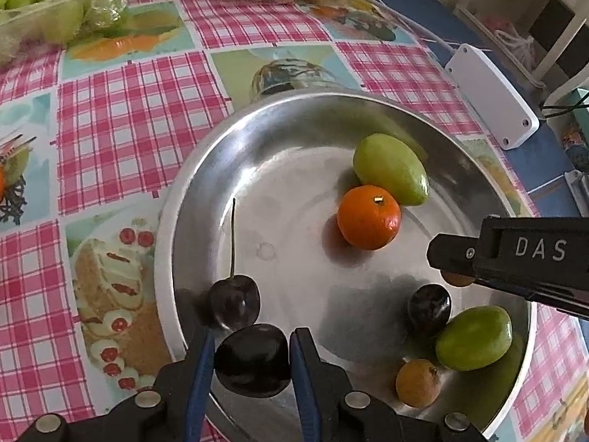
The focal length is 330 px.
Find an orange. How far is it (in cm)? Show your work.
Pixel: (370, 215)
Opposite edges: (347, 192), (389, 242)
Size in pixels = √((389 - 347)² + (242 - 192)²) = 65 px
Real size ≈ 3.5 cm
Distance = focal length × real size / size in pixels = 330 × 3.5 / 65 = 17.8 cm
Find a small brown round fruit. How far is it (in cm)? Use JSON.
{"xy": [419, 379], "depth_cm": 14.4}
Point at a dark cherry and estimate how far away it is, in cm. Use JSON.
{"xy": [252, 362], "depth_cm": 11.0}
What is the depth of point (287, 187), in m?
0.20
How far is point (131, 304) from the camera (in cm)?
16.4
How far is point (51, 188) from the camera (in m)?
0.18
